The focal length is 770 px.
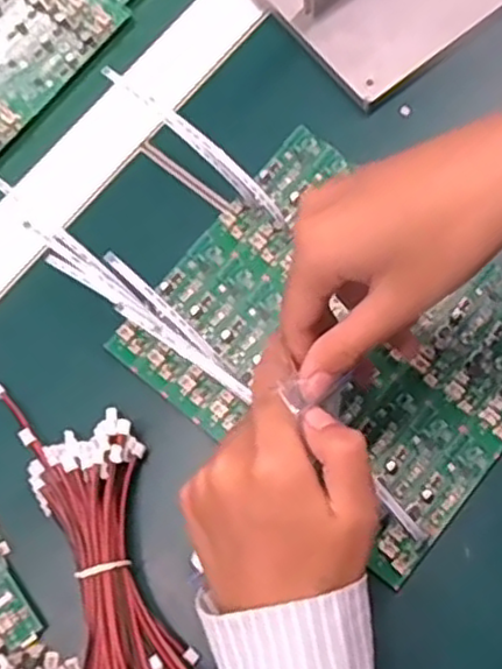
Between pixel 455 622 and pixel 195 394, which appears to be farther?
pixel 195 394

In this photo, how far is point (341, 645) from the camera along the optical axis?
11.51 inches

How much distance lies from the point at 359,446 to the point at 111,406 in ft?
0.567

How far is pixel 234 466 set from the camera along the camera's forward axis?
293 millimetres

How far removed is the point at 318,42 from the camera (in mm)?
447

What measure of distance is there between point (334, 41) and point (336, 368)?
236 millimetres

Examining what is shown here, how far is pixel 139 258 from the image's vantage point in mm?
433

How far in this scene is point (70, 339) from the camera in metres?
0.425

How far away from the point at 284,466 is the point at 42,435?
0.177m

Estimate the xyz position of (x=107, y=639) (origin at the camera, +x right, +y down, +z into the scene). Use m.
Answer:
(-0.066, 0.142, 0.357)

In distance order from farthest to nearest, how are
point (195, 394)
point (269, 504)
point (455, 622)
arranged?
1. point (195, 394)
2. point (455, 622)
3. point (269, 504)

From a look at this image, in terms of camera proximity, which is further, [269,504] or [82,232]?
[82,232]

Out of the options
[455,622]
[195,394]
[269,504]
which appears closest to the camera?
[269,504]

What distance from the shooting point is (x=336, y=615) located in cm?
29.4

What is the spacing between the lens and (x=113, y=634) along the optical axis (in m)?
0.358

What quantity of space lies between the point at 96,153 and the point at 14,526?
0.196m

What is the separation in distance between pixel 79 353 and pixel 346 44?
23.2cm

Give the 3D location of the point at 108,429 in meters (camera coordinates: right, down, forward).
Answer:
(-0.072, 0.049, 0.395)

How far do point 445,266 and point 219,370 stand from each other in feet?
0.413

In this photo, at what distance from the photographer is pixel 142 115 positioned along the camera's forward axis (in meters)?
0.393

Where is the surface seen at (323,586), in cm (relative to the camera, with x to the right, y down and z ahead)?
(2.8, 9.8, 29.3)

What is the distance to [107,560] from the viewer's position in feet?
1.208

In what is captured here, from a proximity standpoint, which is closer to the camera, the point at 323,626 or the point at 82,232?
the point at 323,626
